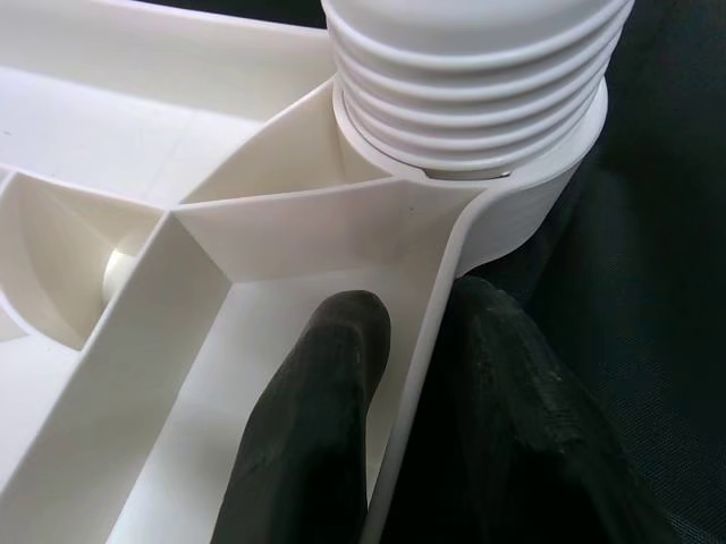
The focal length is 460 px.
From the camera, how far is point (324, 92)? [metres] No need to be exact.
approx. 0.11 m
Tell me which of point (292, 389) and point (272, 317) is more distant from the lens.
point (272, 317)
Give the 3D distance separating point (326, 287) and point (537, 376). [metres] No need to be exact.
approx. 0.07 m
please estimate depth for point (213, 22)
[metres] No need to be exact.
approx. 0.13 m
